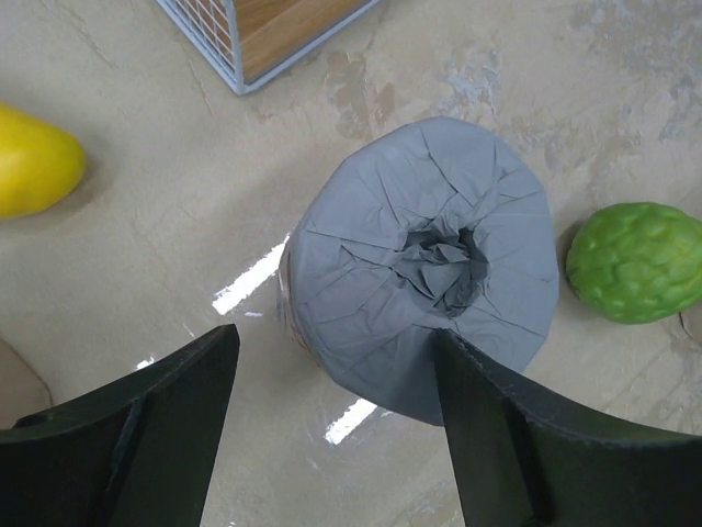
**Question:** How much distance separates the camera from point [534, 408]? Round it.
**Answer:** 3 in

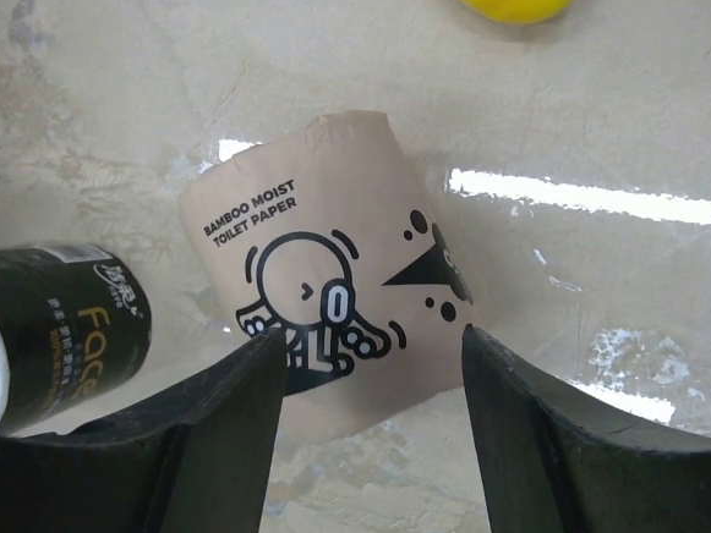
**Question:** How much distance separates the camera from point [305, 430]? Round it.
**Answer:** 7 in

